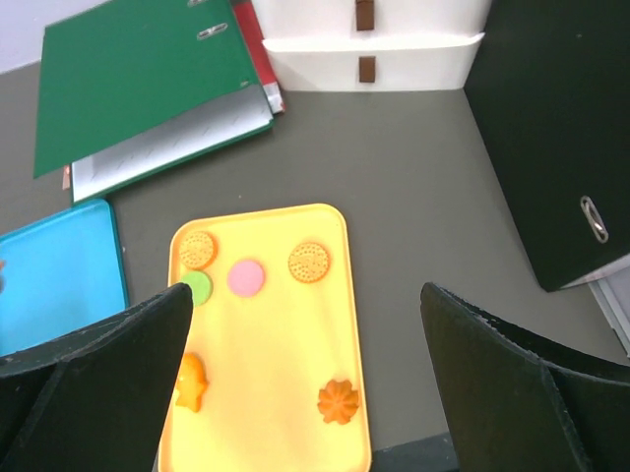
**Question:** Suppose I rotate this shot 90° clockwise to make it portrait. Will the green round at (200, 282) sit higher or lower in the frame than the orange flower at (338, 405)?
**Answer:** Higher

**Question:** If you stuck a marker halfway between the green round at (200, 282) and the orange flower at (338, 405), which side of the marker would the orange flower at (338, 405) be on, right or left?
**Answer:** Right

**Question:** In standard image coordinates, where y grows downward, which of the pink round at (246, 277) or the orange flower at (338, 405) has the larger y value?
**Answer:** The orange flower

